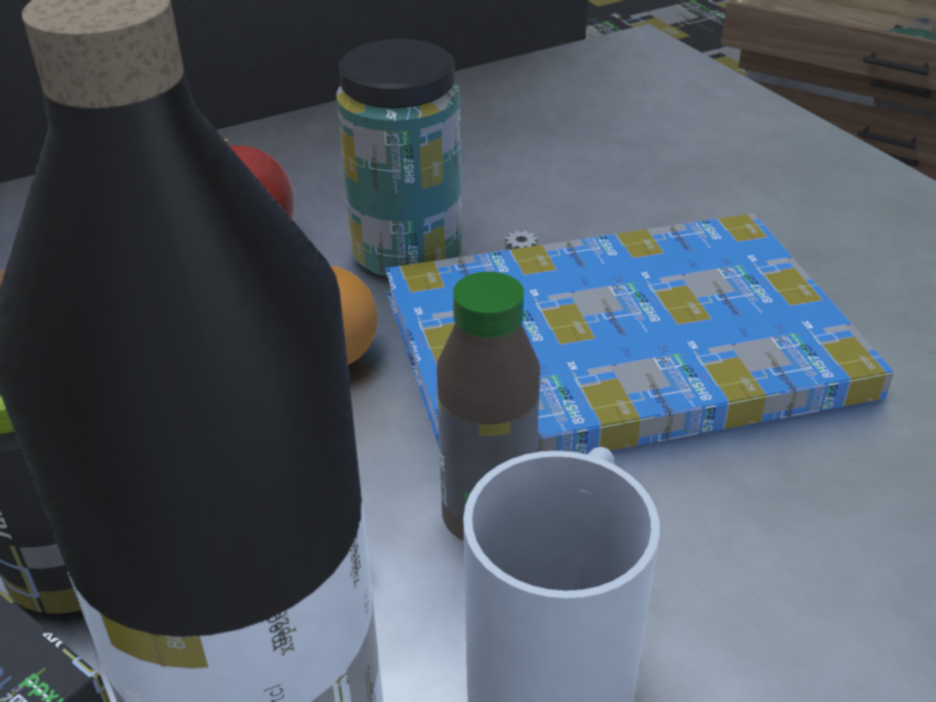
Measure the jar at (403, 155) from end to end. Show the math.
Physical size ~ 13.6 cm
Opposite edges: (393, 40), (413, 263)
Apparent size = sqrt((413 - 393)**2 + (263 - 40)**2) = 224 px
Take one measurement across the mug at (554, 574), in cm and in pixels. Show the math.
Physical size ~ 6.7 cm
Opposite edges: (464, 574), (653, 574)
Apparent size = 653 - 464 = 189 px
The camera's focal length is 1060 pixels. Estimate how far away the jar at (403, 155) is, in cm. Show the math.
Distance = focal length * physical size / apparent size = 1060 * 13.6 / 224 = 64.4 cm
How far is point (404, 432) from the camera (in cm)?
57.3
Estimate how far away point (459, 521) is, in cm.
50.6
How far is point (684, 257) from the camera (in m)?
0.668
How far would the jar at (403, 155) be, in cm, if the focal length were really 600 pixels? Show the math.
Distance = focal length * physical size / apparent size = 600 * 13.6 / 224 = 36.4 cm
